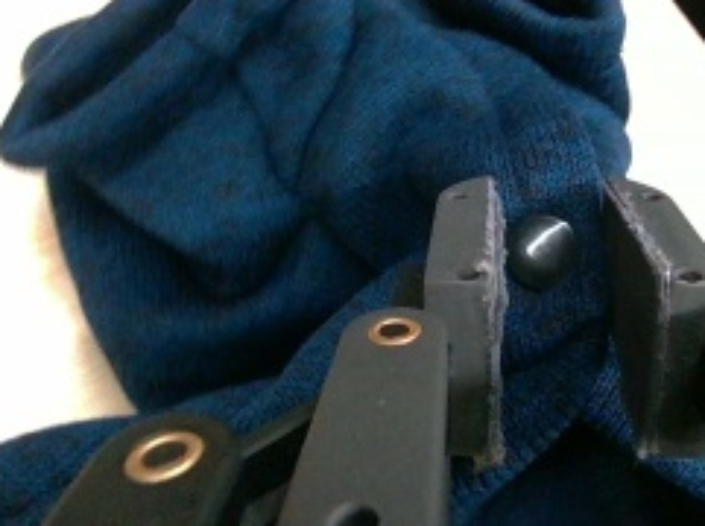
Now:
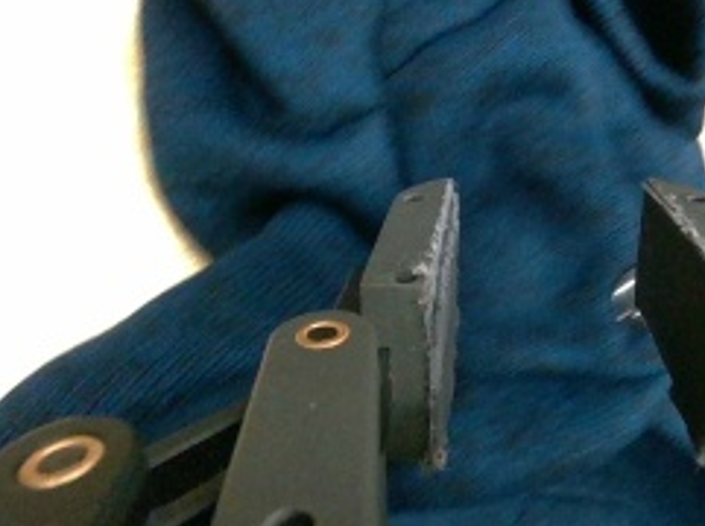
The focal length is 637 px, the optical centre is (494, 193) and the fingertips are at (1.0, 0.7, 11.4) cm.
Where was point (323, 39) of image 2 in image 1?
[223, 192]
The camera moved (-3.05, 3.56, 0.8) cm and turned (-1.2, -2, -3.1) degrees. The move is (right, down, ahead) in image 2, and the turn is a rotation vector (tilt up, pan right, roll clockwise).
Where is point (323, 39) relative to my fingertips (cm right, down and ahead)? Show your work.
Same point in image 1: (223, 192)
Lens distortion: small
Corrected for the turn = (223, 192) rotated by (1.2, 2, 3.1) degrees = (250, 165)
Shift in y = 165 − 39 = 126 px
Pixels from centre = 165 − 193 = -28 px
Depth = (focal length × move down − pixels from centre × move ahead) / shift = (637 × 3.56 − (-28) × 0.8) / 126 = (2267.72 − (-22.4)) / 126 = 2290.12 / 126 = 18.2 cm
Right of the camera = (x − centre x) × depth / focal length = (323 − 494) × 18.2 / 637 = -4.9 cm
Down from the camera = (y − centre y) × depth / focal length = (39 − 193) × 18.2 / 637 = -4.4 cm
From the fingertips = (right, down, depth) − fingertips = (-4.9, -4.4, 18.2) − (1.0, 0.7, 11.4) = (-5.9, -5.1, 6.8) cm
Between the fingers? no
